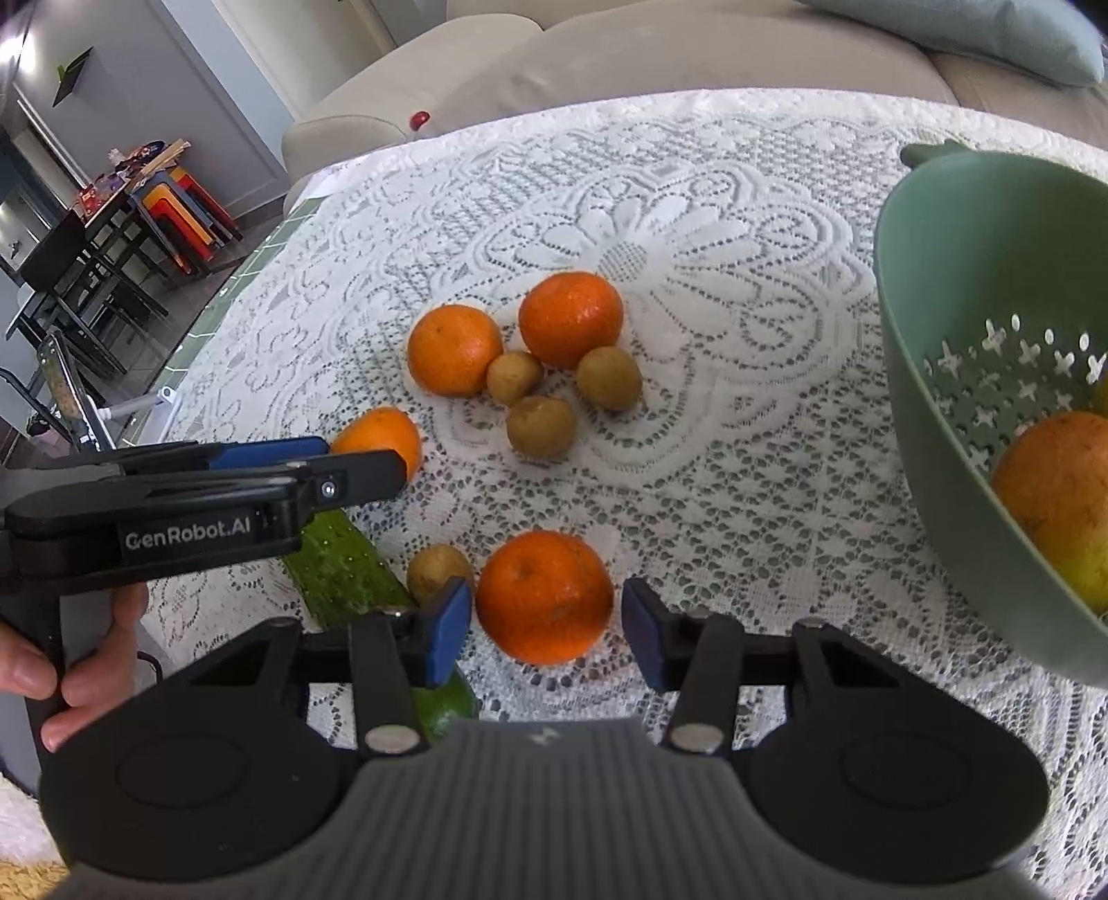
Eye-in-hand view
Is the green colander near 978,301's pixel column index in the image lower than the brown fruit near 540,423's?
no
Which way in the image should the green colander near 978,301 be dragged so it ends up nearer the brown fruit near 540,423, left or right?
left
